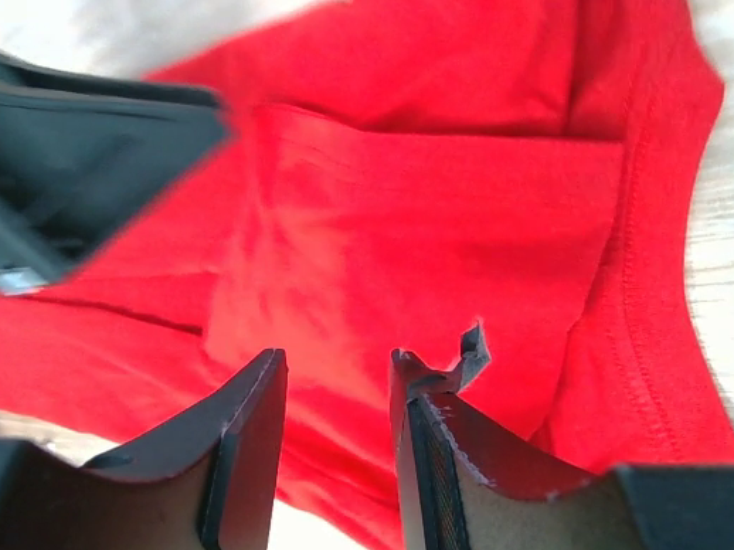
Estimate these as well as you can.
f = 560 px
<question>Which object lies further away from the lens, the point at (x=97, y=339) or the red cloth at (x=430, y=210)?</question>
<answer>the point at (x=97, y=339)</answer>
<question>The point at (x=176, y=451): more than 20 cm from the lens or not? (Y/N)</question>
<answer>N</answer>
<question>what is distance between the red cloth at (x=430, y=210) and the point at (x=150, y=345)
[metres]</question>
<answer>0.225 m</answer>
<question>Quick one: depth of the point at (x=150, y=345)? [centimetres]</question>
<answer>35.1 cm</answer>
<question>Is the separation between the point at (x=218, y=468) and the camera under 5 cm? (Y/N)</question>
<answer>N</answer>
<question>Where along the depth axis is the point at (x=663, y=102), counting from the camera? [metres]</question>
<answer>0.173 m</answer>
